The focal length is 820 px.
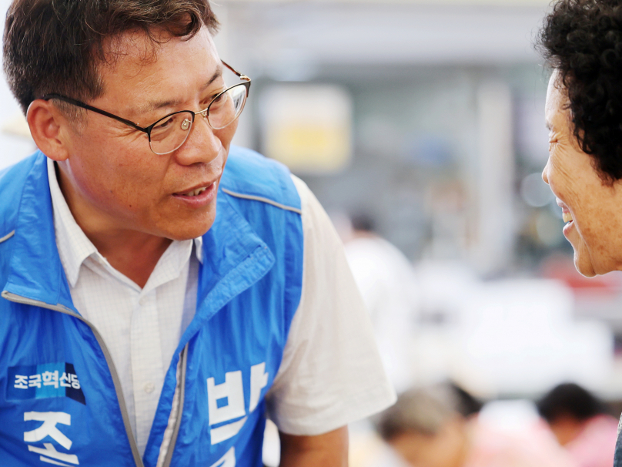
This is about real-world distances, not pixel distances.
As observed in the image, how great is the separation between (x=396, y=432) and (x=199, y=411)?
1.58m

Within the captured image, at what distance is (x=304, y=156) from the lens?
628 cm

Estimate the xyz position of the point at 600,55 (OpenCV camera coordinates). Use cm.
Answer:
(39, -24, 107)

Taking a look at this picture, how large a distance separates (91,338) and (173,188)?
10.7 inches

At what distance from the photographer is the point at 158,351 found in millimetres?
1392

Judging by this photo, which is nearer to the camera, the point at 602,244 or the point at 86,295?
the point at 602,244

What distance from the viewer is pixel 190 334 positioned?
1.34m

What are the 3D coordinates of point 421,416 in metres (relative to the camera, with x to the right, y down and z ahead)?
(0.38, 0.63, 2.79)

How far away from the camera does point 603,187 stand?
1.12 m

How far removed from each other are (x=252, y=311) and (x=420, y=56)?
425 centimetres

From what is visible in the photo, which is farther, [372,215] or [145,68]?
[372,215]

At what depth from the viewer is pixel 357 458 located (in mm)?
3588

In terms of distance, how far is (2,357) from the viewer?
132cm

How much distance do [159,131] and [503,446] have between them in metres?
1.80

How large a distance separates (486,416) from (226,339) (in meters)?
1.94

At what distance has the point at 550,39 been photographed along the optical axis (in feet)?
3.85

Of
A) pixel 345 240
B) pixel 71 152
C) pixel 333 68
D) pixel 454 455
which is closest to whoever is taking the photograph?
pixel 71 152

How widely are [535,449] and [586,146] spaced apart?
1.77 m

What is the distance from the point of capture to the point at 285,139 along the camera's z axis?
20.5 feet

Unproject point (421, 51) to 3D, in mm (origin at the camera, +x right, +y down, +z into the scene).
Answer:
(687, -1132, 5083)

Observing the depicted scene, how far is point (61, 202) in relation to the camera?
142 centimetres

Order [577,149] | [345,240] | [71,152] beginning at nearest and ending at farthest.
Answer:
1. [577,149]
2. [71,152]
3. [345,240]

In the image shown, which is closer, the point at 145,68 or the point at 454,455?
the point at 145,68
